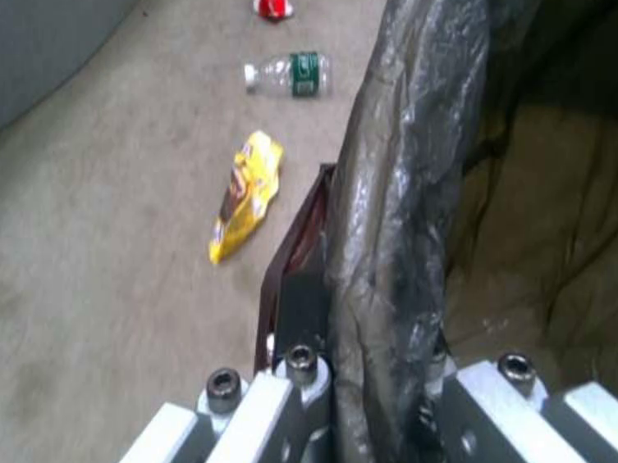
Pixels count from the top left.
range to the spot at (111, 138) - 634 millimeters
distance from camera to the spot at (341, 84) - 837 millimeters
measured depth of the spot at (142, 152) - 624 millimeters
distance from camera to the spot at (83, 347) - 425 millimeters
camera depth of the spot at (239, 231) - 552 millimeters
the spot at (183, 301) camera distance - 480 millimeters
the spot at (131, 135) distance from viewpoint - 647 millimeters
